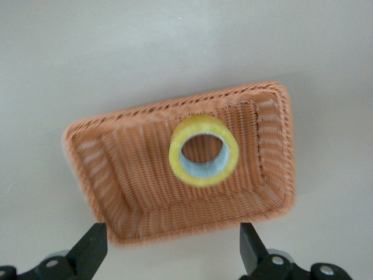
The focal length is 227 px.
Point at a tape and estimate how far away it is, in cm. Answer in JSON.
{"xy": [175, 154], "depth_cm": 36.0}
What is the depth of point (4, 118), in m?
0.38
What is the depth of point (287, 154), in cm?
36.2
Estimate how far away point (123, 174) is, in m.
0.42
